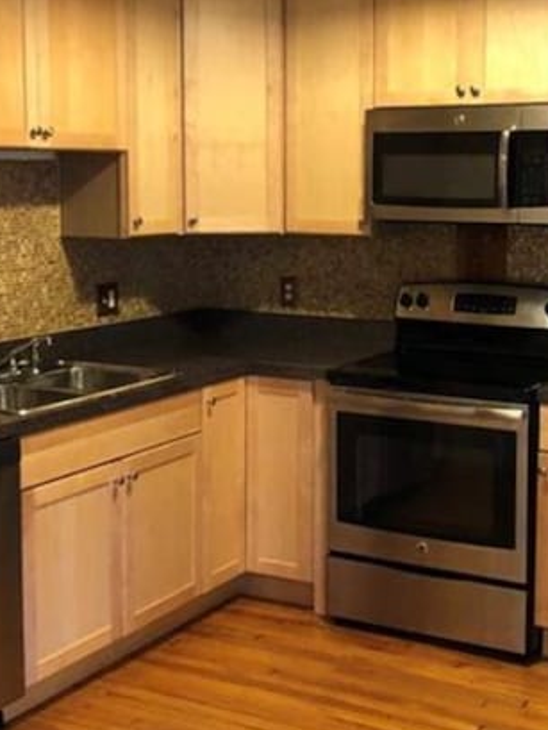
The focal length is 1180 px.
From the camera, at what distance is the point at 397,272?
4.38 metres

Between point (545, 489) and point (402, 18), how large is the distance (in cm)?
164

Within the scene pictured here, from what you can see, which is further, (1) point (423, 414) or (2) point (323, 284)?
(2) point (323, 284)

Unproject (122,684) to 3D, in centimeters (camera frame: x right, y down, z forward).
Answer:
(-45, 96, 363)

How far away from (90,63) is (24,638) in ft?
5.72

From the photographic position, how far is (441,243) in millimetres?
4269

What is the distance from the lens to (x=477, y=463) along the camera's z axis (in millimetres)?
3673

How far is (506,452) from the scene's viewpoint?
360cm

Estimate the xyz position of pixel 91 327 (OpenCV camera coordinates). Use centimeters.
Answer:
(-65, -14, 424)

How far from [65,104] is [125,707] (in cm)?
181

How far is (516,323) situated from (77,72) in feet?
5.53

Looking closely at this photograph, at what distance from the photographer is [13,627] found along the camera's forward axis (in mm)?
3240

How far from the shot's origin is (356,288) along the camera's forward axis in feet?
14.7

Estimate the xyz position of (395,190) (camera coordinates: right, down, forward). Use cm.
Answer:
(41, -60, 396)

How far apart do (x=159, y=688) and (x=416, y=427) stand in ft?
3.65

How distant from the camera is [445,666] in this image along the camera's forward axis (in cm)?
372

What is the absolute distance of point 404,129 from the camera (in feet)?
12.8

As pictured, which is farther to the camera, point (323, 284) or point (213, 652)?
point (323, 284)

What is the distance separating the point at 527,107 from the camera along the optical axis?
3705 millimetres

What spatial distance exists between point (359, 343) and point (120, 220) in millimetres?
1002

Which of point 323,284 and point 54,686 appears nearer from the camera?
point 54,686
